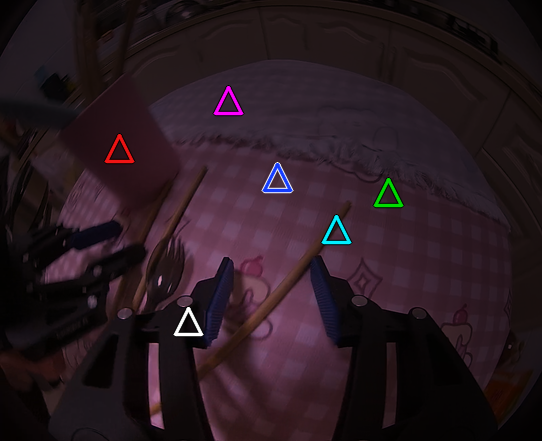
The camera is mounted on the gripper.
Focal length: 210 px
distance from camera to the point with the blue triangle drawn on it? Seen from the camera, the point with the blue triangle drawn on it lies at a depth of 16.3 centimeters.
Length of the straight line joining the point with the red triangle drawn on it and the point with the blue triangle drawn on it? The distance of the point with the red triangle drawn on it from the point with the blue triangle drawn on it is about 12.8 centimeters.
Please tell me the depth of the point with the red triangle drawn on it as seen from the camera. The distance from the camera to the point with the red triangle drawn on it is 12.1 centimeters.
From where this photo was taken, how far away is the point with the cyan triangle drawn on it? Relative to the camera, the point with the cyan triangle drawn on it sits at a depth of 13.5 centimeters.
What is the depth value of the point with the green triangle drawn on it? The point with the green triangle drawn on it appears at a camera distance of 14.1 centimeters.
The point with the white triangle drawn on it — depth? The scene depth at the point with the white triangle drawn on it is 7.3 centimeters.
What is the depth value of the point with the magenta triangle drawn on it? The point with the magenta triangle drawn on it is at a depth of 23.5 centimeters.
